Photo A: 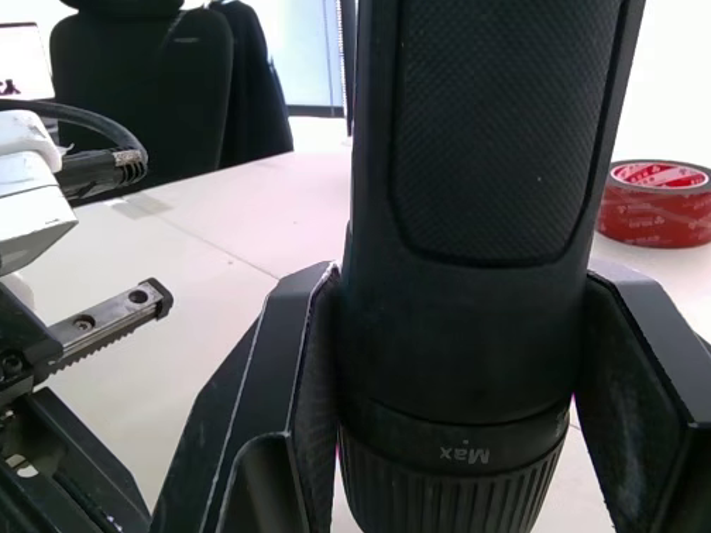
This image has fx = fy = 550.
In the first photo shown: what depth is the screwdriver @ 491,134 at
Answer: 0.06m
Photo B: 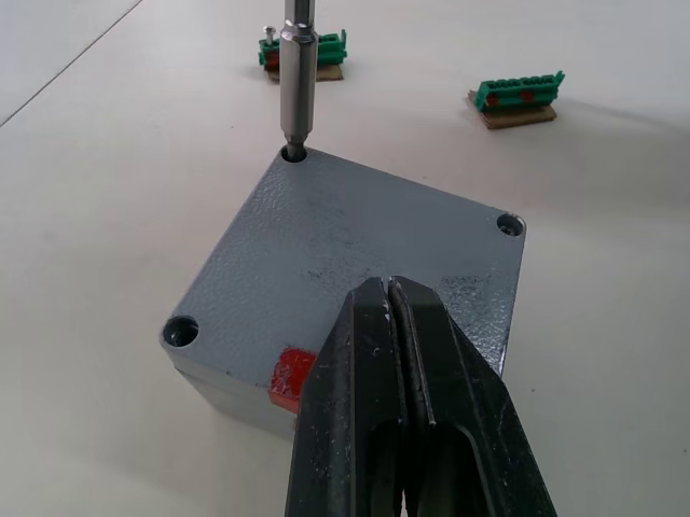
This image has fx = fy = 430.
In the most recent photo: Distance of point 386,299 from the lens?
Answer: 0.09m
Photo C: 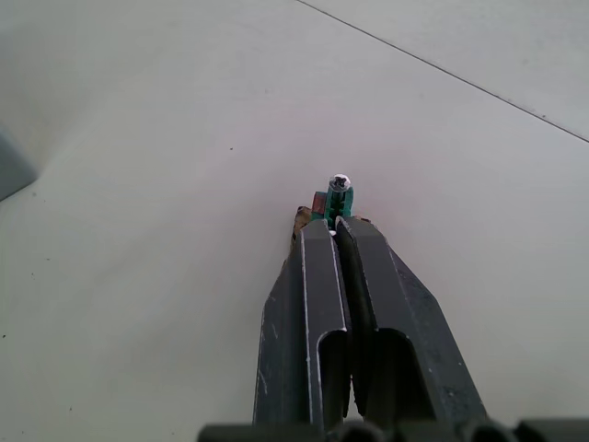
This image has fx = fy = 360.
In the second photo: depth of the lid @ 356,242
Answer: 0.11m
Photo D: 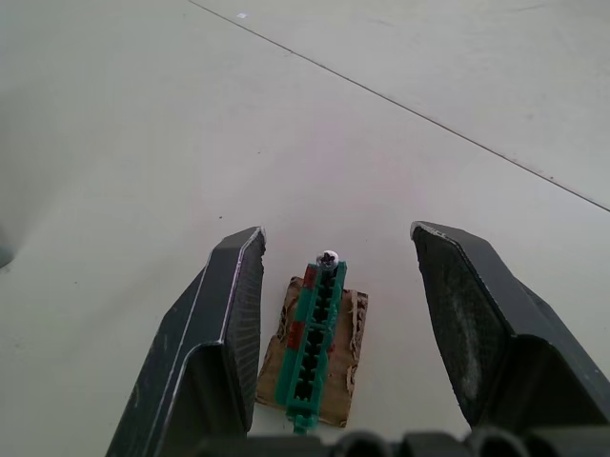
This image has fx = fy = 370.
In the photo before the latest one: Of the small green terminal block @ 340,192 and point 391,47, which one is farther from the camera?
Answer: point 391,47
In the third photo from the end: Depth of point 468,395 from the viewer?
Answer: 0.06m
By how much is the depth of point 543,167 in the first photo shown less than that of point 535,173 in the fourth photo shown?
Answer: 0.10m
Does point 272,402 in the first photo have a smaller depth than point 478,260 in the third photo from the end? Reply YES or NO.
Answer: YES
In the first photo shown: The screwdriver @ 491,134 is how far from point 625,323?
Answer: 0.03m
